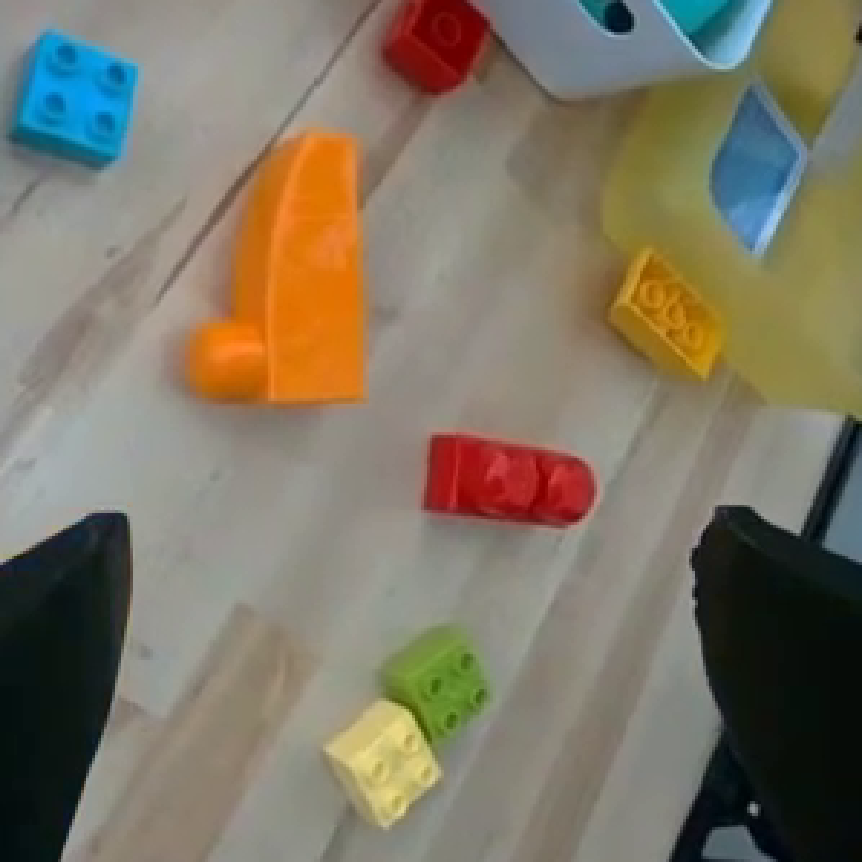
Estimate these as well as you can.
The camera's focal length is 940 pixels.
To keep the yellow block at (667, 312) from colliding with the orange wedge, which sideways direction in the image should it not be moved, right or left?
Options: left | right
left
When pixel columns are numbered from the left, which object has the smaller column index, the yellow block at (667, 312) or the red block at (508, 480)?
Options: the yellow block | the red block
the red block
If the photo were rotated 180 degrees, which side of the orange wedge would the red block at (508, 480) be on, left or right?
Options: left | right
left
